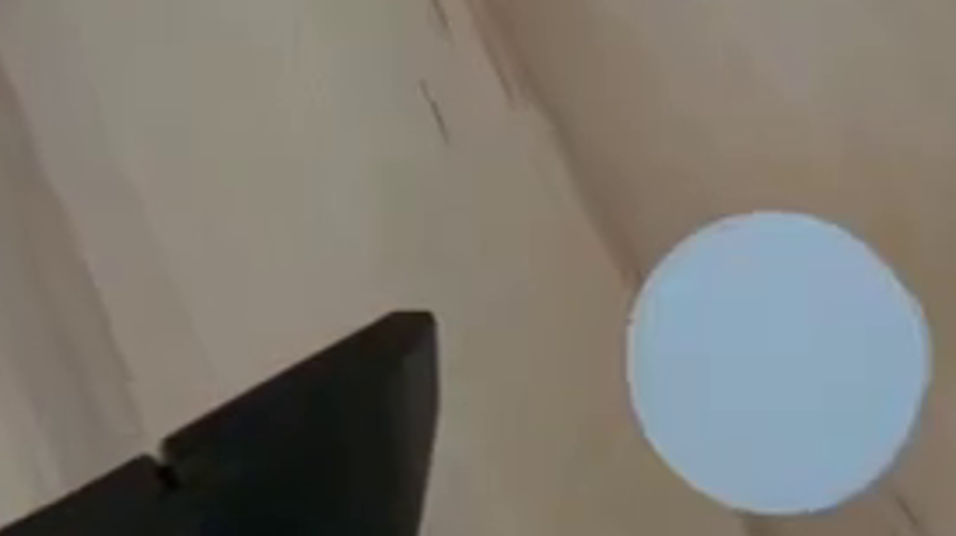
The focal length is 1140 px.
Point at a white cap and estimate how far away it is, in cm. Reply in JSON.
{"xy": [775, 334], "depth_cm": 17.3}
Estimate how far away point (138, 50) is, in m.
0.268
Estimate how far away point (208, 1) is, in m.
0.266
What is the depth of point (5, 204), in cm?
27.0
